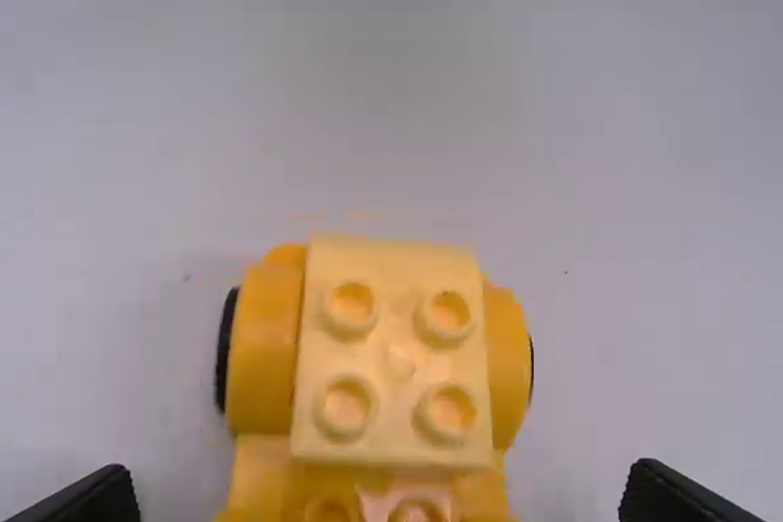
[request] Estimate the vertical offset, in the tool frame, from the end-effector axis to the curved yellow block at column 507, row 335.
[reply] up 0.028 meters
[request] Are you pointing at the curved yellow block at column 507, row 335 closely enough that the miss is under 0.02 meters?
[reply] no
